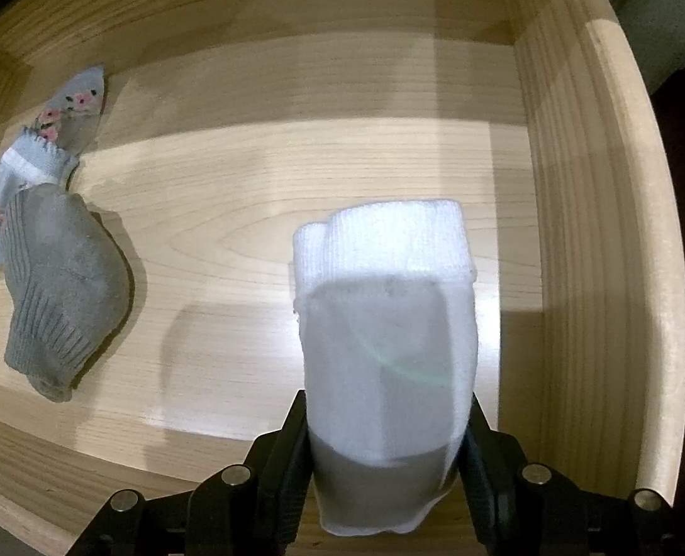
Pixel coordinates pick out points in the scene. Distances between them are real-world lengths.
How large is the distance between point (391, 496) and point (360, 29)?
0.211 m

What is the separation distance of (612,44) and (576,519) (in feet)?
0.441

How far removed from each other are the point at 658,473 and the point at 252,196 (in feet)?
0.589

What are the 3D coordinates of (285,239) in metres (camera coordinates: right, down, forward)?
(-0.024, -0.017, 0.163)

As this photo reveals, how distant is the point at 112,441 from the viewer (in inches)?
6.21

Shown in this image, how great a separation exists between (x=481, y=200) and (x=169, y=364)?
0.514ft

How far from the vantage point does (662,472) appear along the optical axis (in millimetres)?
63

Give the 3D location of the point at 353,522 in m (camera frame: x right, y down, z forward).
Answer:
(0.001, 0.074, 0.101)

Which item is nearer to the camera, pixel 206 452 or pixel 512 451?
pixel 512 451

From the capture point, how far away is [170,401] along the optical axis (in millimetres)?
158

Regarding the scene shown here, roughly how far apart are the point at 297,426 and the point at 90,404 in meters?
0.138

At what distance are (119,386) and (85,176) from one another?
11.7cm

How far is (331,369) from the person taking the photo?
0.096m

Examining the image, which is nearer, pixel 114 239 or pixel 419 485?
pixel 419 485

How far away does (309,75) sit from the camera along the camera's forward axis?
174 mm

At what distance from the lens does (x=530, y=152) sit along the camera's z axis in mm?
159

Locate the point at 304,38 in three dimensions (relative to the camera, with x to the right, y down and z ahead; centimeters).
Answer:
(-2.4, -12.8, 17.8)

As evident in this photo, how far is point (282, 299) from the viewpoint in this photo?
0.523ft

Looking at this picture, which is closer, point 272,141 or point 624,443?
point 624,443

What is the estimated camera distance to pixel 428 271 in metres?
0.092

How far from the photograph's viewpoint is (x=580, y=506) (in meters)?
0.057
